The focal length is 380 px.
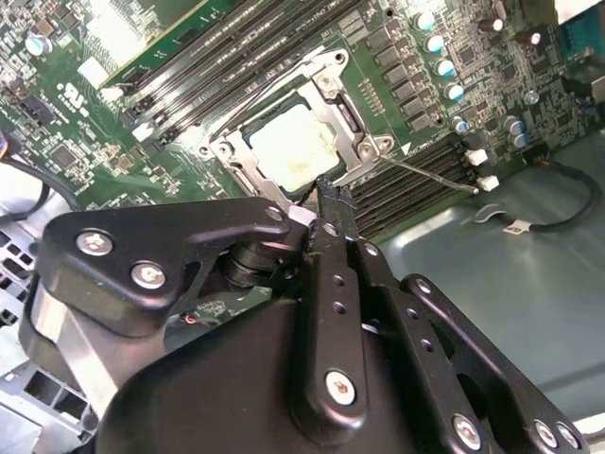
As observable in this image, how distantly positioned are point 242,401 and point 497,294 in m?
0.166

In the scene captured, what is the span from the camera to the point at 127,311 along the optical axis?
0.064 metres

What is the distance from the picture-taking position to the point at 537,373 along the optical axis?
0.149 meters

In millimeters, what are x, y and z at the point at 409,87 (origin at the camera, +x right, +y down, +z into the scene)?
(59, -74, 201)

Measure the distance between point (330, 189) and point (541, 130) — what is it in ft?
0.493

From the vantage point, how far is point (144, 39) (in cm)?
19.3

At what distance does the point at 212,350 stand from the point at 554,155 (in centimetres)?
24.4

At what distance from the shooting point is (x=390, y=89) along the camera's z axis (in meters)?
0.207

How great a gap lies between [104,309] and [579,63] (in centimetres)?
24.9

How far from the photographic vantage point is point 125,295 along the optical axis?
6.4 cm

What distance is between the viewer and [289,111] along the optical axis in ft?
0.674

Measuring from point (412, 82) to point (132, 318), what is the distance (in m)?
0.191

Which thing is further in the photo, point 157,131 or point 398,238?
point 398,238

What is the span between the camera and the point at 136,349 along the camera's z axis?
0.219ft

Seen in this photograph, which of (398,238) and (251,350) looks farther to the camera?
(398,238)

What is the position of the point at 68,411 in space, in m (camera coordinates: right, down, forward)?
(-0.150, 0.120, 0.239)

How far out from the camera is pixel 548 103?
21.3 cm

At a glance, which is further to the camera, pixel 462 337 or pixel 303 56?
pixel 303 56

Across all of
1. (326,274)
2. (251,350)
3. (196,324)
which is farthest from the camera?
(196,324)

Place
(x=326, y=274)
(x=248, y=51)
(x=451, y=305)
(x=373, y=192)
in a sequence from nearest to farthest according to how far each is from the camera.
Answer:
1. (x=326, y=274)
2. (x=451, y=305)
3. (x=248, y=51)
4. (x=373, y=192)

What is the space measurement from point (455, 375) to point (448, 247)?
6.41 inches

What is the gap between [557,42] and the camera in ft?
0.643

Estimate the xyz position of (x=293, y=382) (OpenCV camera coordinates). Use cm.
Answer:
(-0.1, 2.7, 6.5)
